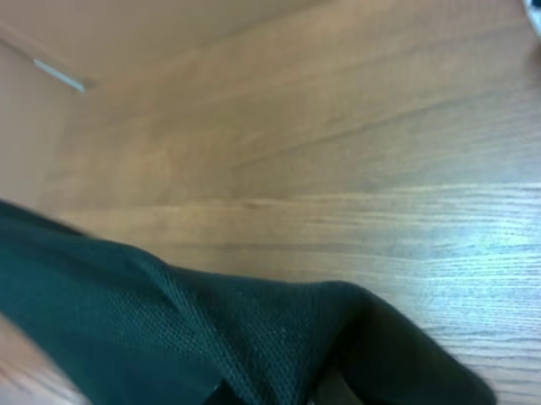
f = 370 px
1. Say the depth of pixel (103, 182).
Roughly 33.0 inches
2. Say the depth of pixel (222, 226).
Roughly 23.7 inches
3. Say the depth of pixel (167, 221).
Roughly 26.7 inches
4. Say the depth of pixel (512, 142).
Roughly 15.9 inches
